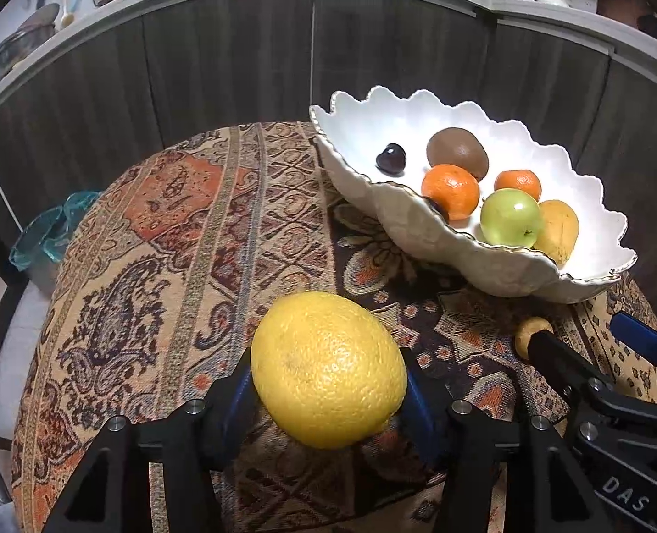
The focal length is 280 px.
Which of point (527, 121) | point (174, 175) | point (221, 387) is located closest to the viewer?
point (221, 387)

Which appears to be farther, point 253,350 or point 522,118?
point 522,118

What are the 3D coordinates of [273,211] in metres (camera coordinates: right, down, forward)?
(-0.040, -0.041, 0.204)

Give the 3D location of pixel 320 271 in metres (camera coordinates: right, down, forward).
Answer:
(-0.005, 0.003, 0.167)

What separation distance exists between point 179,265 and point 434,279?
162 millimetres

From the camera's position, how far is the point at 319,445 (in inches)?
3.01

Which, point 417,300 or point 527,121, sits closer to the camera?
point 417,300

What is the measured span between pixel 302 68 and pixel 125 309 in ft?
2.065

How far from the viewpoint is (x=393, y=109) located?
266 mm

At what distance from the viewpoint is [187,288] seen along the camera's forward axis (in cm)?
15.1

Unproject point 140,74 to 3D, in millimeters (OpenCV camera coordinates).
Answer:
(-452, -476, 450)

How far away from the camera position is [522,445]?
54mm

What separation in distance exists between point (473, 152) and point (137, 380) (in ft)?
0.933

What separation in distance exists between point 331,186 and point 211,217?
0.100 metres

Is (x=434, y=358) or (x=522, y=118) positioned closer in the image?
(x=434, y=358)

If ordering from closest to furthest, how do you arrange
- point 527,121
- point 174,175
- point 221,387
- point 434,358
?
1. point 221,387
2. point 434,358
3. point 174,175
4. point 527,121

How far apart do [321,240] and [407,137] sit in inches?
6.88

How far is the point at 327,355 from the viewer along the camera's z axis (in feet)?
0.259

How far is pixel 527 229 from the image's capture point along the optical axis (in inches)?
6.09

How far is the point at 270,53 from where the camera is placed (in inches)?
19.50

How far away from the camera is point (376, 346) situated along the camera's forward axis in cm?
8.3

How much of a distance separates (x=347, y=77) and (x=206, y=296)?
2.079ft

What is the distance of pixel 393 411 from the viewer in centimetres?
8.0
